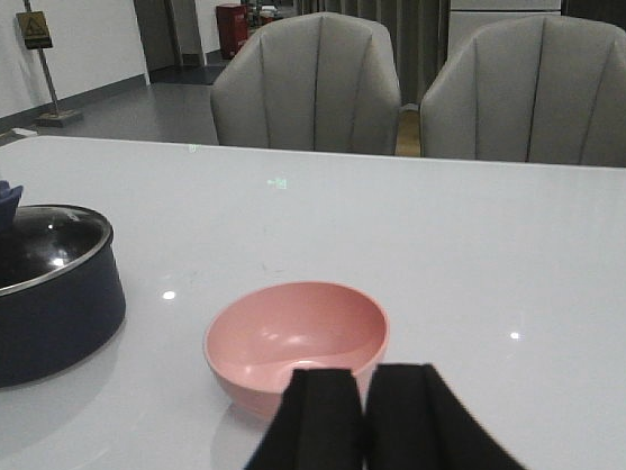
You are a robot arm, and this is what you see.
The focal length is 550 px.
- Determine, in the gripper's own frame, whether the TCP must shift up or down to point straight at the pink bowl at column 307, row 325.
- Down.
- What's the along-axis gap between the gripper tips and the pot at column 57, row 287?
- ~0.296 meters.
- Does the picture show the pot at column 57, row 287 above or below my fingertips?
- Above.
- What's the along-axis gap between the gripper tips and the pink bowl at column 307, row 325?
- ~0.312 meters.
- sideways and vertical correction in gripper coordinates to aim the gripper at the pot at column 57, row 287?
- 0.231 meters to the left and 0.102 meters down.
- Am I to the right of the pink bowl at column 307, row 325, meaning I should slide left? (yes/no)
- Yes.
